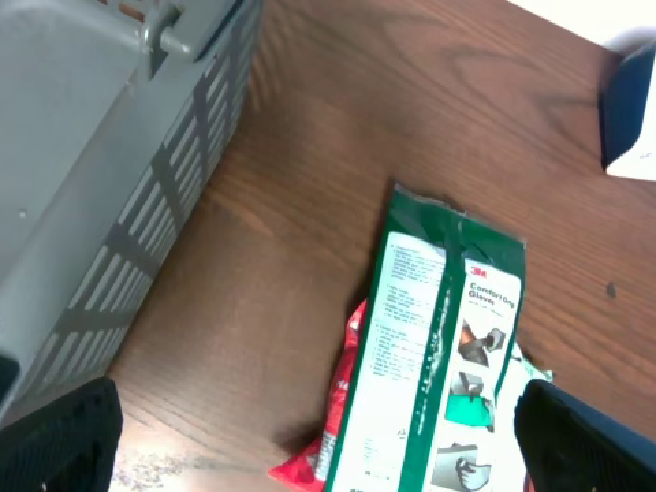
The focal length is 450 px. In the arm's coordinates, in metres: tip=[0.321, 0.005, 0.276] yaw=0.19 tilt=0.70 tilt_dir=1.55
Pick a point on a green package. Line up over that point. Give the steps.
Green package: at (416, 444)
Where the gripper would land: (252, 362)
Error right in the picture ≈ 0.121 m
Error up in the picture ≈ -0.058 m
Picture right, in the arm's axes = (cos(yaw), sin(yaw)) = (cos(0.19), sin(0.19)) = (0.982, 0.189)
Picture up, in the arm's axes = (-sin(yaw), cos(yaw)) = (-0.189, 0.982)
Move = error right · picture right + error up · picture up = 0.121 · (0.982, 0.189) + (-0.058) · (-0.189, 0.982) = (0.130, -0.034) m
New position = tip + move = (0.321, 0.005) + (0.130, -0.034) = (0.451, -0.029) m
Length of the move = √(0.130² + (-0.034)²) = 0.134 m
Lined up before the move (within 0.02 m)? 0.134 ≥ 0.02, so no
